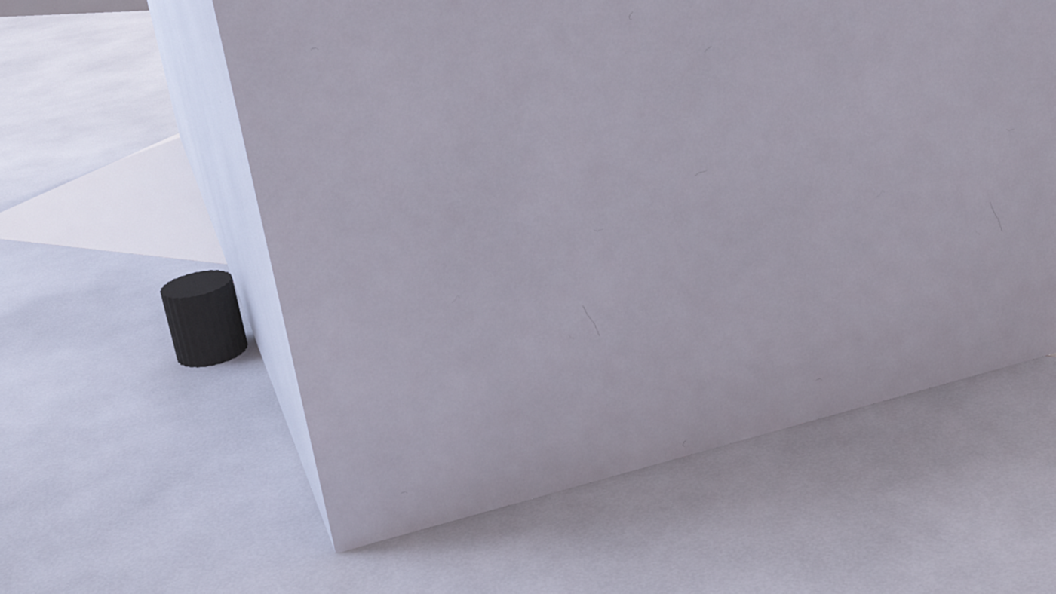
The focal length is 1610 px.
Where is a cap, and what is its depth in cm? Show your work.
Pixel: (204, 318)
Endpoints: (193, 273), (216, 364)
Apparent span = √((216 - 193)² + (364 - 273)²) = 94 px
Physical span ≈ 2.8 cm
Depth = focal length × physical span / apparent span = 1610 × 2.8 / 94 = 48.0 cm
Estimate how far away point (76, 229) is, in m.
0.613
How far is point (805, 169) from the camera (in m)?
0.360
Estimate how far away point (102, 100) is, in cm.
81.1
